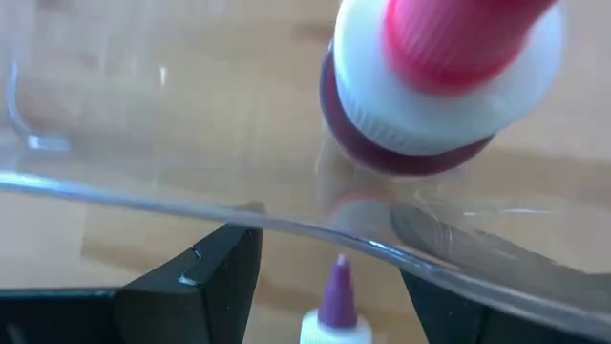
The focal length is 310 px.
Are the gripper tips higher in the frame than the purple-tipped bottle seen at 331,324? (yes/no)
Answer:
yes
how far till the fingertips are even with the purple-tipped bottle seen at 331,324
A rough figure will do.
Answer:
7 mm
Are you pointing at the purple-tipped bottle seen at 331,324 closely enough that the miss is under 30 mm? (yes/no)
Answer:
no
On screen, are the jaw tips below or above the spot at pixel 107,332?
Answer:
above
